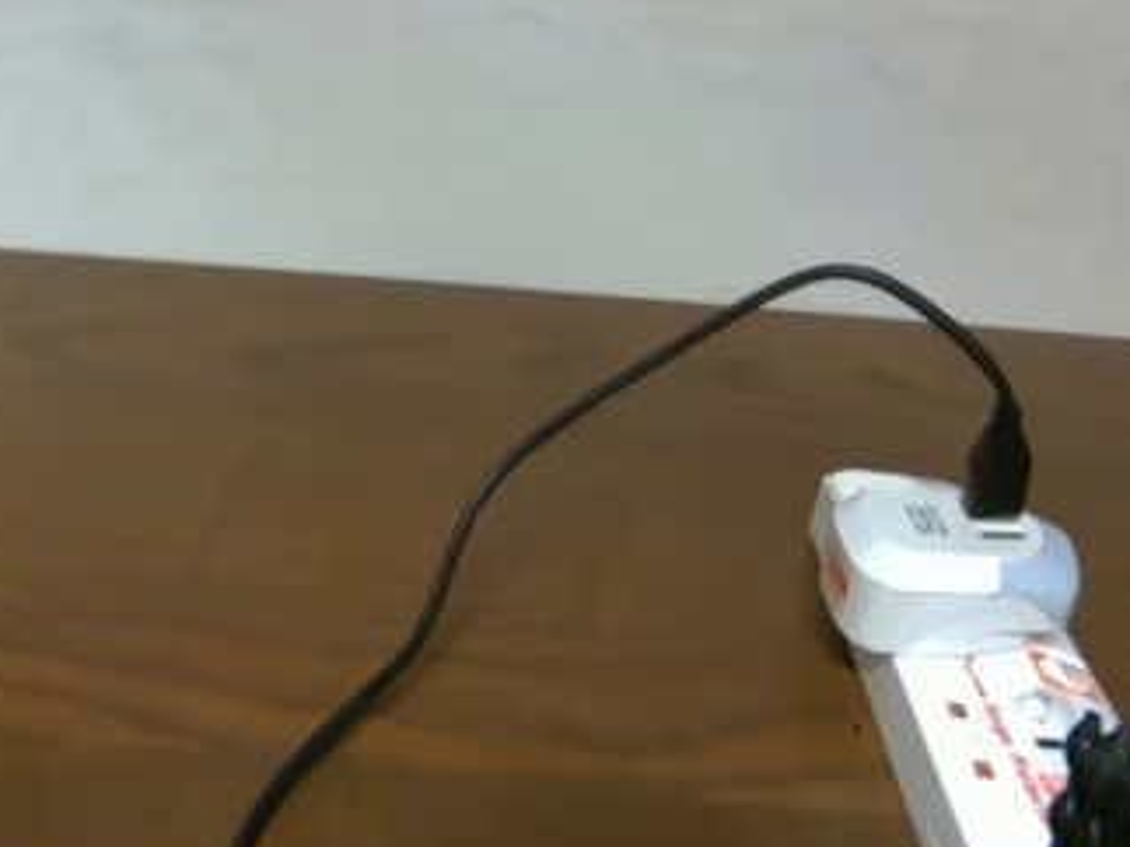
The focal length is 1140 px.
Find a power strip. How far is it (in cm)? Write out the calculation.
Pixel: (949, 586)
Opposite edges: (896, 776), (1102, 699)
Apparent size = √((1102 − 896)² + (776 − 699)²) = 220 px
Physical size ≈ 6.2 cm
Depth = focal length × physical size ÷ apparent size = 1140 × 6.2 ÷ 220 = 32.1 cm
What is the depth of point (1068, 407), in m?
0.529
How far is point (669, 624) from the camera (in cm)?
38.1
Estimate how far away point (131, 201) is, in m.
0.603
